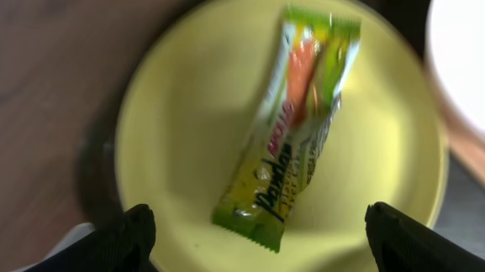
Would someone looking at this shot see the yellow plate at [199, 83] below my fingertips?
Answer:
No.
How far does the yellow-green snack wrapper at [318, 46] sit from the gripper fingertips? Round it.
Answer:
4 inches.
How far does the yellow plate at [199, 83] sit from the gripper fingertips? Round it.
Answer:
5 inches.
